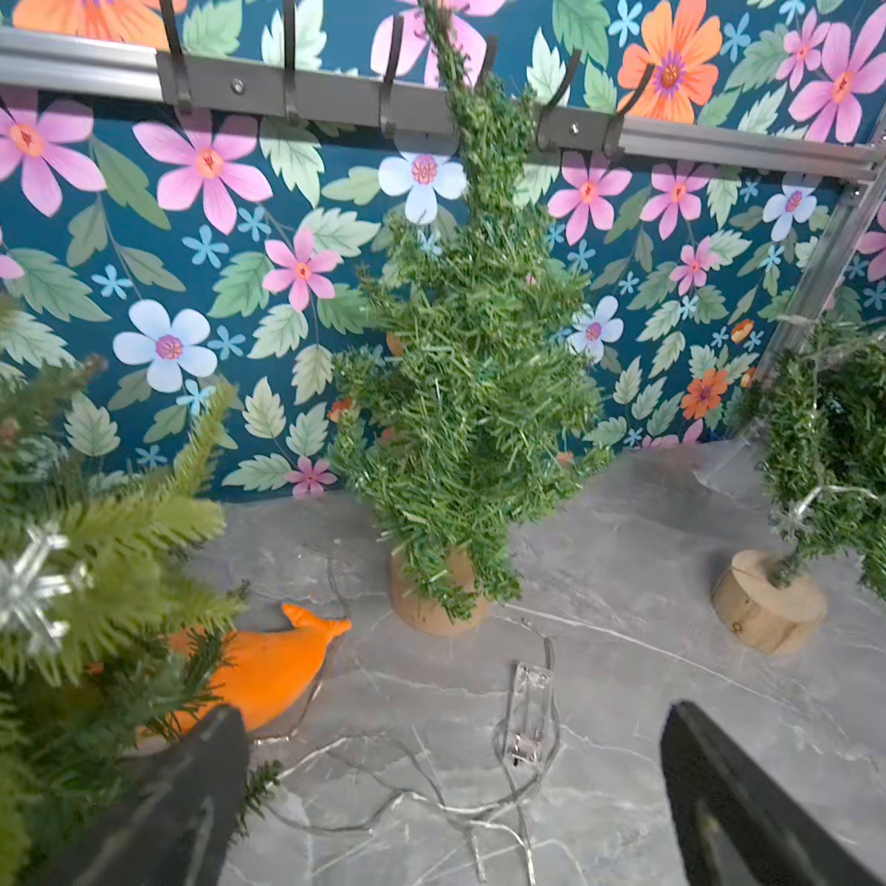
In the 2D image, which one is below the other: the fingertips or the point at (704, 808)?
In the 2D image, the point at (704, 808) is below the fingertips.
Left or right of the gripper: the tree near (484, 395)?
Should be right.
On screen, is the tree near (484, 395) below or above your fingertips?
In the photo, the tree near (484, 395) is above the fingertips.
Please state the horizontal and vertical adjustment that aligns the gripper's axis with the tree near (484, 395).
It's 0.5 in to the right and 1.0 in down.
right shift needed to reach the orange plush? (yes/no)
no
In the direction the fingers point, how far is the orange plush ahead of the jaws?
8.2 in.
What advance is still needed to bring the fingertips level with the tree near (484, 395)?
9.0 in or so.
